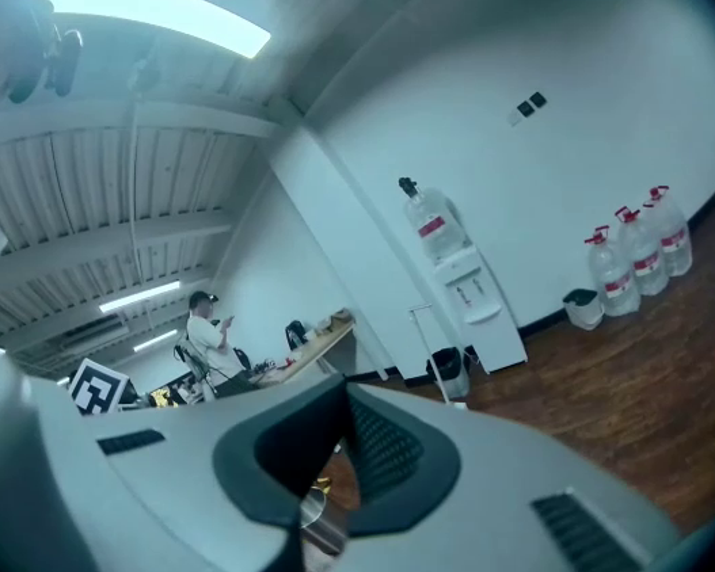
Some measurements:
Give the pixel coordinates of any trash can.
(449, 368)
